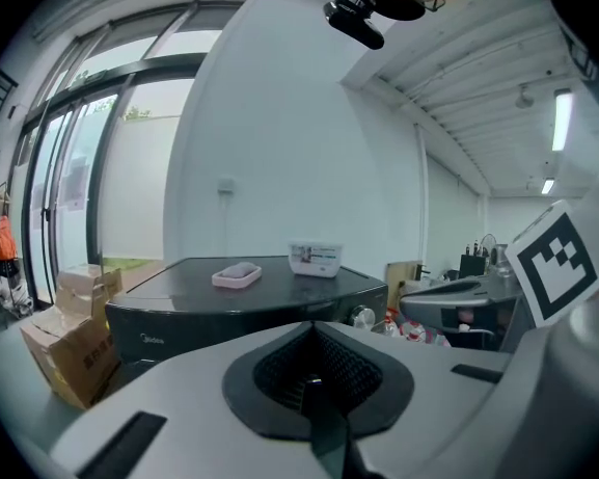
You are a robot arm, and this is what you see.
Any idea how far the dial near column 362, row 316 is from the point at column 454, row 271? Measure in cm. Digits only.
325.5

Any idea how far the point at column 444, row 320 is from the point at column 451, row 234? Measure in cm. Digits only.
321.1

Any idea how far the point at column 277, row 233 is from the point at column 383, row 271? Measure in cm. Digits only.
105.1

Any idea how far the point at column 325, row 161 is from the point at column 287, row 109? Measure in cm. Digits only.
49.8

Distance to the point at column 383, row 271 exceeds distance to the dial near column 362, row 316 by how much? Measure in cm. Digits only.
106.4

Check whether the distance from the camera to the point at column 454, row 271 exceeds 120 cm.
Yes.

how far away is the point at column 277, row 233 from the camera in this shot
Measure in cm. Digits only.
103.1

